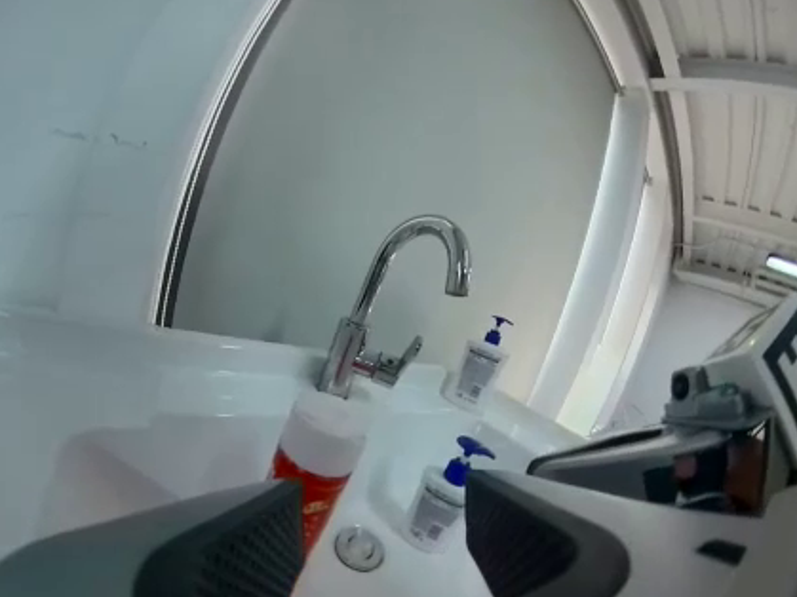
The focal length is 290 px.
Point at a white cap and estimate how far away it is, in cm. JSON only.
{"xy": [324, 432], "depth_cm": 16.9}
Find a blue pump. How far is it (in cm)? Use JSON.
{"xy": [455, 472], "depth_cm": 32.0}
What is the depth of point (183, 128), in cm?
23.1
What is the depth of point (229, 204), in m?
0.402
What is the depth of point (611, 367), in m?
1.889
